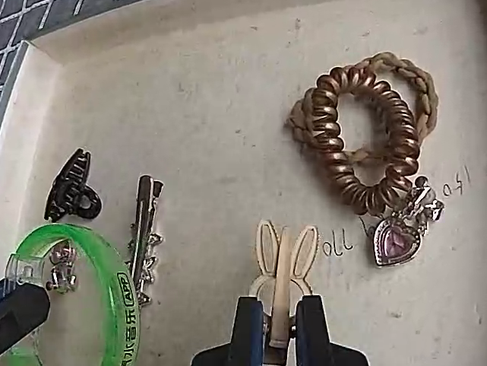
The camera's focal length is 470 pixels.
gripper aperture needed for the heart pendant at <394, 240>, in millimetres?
Approximately 17 mm.
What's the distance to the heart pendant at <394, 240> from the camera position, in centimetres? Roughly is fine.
Close to 16 cm.
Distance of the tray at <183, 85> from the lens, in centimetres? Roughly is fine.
It's 23 cm away.
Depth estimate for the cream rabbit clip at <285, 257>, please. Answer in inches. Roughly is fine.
It's 5 in away.
